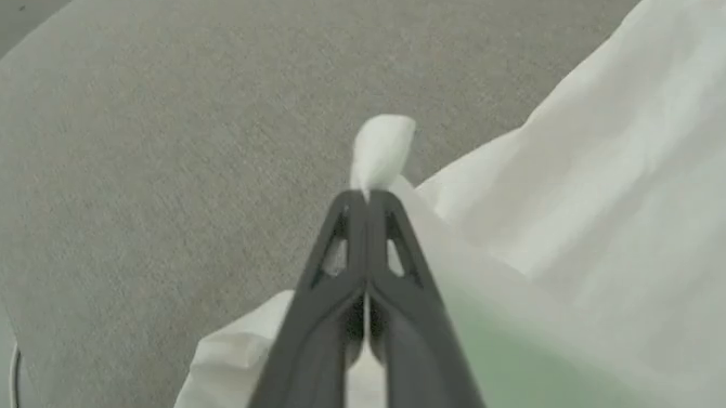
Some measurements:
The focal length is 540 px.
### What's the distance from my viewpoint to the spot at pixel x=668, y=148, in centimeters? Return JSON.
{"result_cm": 24.3}

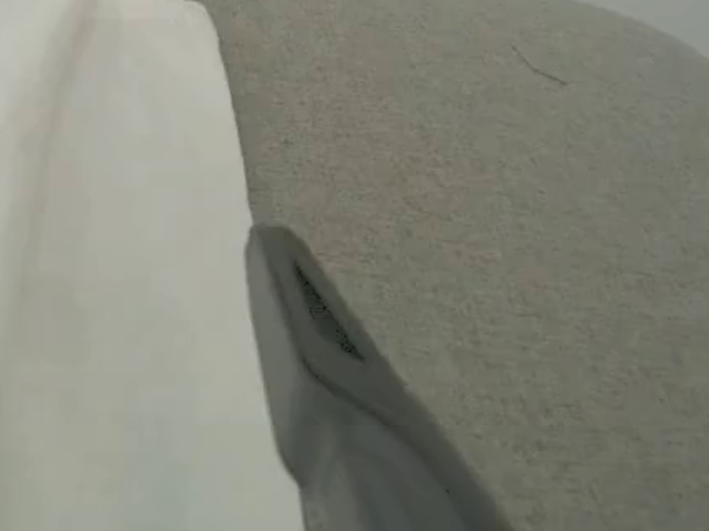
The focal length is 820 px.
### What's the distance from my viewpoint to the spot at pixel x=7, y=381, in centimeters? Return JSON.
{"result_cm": 14.5}

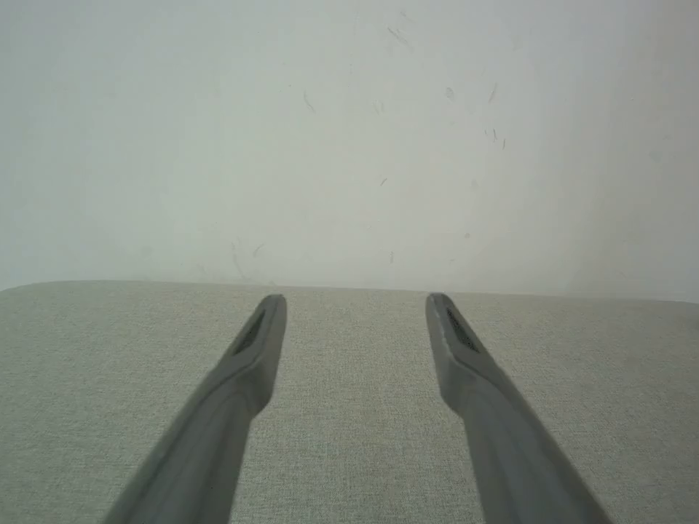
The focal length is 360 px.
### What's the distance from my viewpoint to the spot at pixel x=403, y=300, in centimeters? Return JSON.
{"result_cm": 43.8}

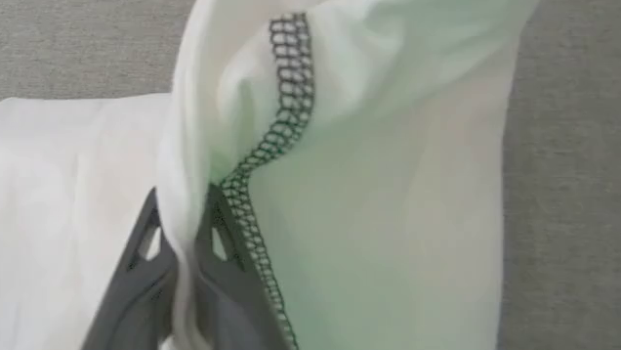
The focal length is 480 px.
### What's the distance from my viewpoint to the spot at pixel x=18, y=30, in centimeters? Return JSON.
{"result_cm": 25.3}

